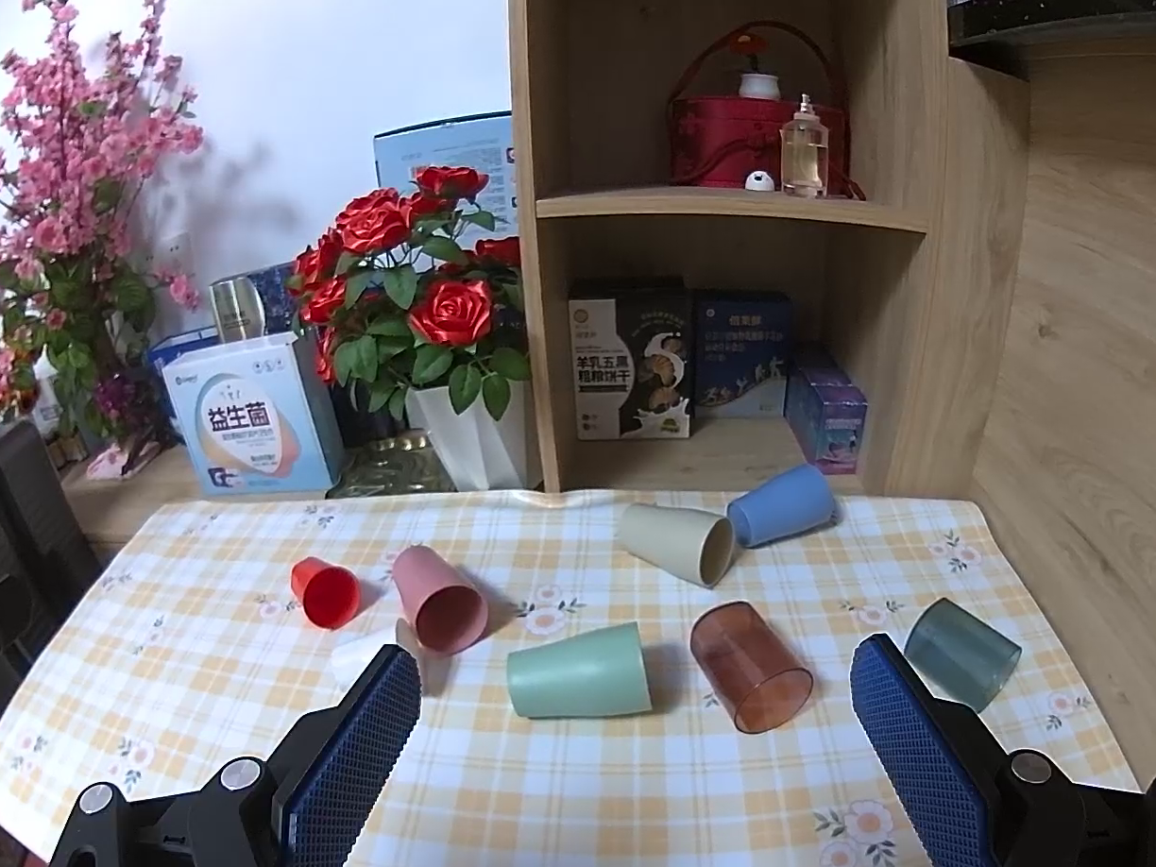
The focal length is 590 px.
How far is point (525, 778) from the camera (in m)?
0.393
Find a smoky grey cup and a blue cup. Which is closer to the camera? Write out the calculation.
Smoky grey cup: pixel (963, 652), depth ≈ 40.9 cm
Blue cup: pixel (782, 505), depth ≈ 60.2 cm
Comparison: 40.9 < 60.2
Closer to the camera: smoky grey cup
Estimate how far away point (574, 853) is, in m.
0.342
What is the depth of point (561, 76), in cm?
62.0
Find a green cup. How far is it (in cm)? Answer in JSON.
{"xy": [581, 671], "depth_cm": 41.3}
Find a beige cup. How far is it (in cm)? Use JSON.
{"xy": [678, 541], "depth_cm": 54.9}
